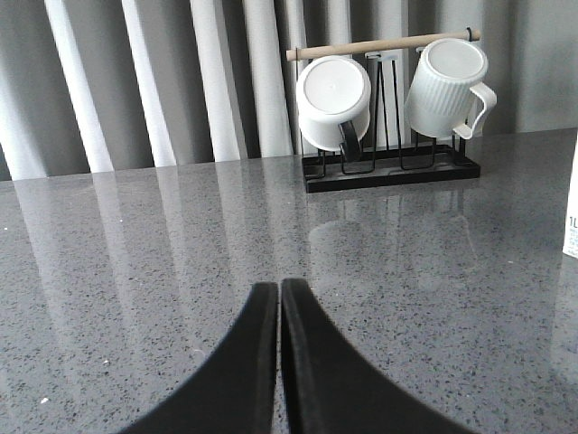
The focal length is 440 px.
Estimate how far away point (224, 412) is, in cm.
6.1
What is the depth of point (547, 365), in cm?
25.8
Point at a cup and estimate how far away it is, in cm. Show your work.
Position in the image: (446, 86)
Endpoints: (438, 137), (470, 43)
Apparent size = sqrt((470 - 438)^2 + (137 - 43)^2) = 99 px
Real size: about 11.4 cm
Distance = focal length * real size / apparent size = 440 * 11.4 / 99 = 50.7 cm
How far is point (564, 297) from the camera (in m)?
0.317
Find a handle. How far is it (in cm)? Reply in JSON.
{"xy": [349, 146], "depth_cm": 51.2}
